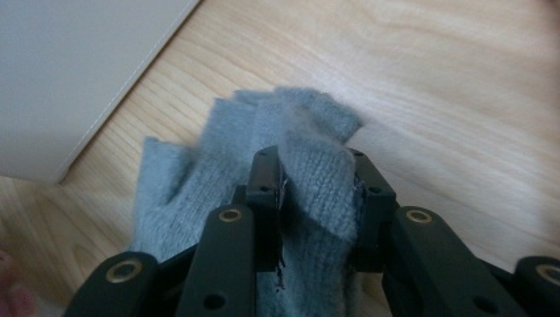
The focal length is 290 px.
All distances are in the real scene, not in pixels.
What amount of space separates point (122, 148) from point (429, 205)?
0.508 feet

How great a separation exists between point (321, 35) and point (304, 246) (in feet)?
0.353

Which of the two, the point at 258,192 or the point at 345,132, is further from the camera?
the point at 345,132

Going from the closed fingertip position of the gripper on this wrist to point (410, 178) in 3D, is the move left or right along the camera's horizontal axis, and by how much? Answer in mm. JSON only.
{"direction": "right", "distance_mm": 42}

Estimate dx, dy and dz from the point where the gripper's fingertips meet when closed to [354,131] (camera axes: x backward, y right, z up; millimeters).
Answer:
(-4, 22, 17)

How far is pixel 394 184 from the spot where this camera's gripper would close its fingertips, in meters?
0.036

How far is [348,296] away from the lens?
8.2 cm

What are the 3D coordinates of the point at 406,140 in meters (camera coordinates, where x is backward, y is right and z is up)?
(-0.116, 0.051, 0.007)

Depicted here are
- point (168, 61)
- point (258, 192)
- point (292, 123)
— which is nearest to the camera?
point (258, 192)

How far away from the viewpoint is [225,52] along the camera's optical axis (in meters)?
0.158

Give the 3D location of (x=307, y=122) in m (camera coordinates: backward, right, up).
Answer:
(-0.101, 0.010, 0.013)

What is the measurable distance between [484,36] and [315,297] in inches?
4.87

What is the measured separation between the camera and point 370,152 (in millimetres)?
119

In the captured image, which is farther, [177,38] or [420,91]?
[177,38]

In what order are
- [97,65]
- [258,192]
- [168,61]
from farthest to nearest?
[168,61], [97,65], [258,192]

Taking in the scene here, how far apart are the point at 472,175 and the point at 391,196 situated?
54 millimetres

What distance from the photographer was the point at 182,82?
6.31 inches

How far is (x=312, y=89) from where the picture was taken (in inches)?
5.31

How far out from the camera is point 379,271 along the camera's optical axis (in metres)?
0.078

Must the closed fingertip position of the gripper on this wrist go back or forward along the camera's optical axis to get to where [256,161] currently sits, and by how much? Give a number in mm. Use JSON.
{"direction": "back", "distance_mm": 24}

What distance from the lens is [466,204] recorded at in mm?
103

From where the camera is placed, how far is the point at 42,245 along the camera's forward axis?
6.15 inches

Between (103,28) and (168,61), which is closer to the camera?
(103,28)

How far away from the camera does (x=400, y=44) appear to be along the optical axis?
129mm

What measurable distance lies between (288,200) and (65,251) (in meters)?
0.140

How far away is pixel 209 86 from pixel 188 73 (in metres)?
0.018

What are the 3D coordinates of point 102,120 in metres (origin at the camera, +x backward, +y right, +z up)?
(-0.164, -0.102, 0.021)
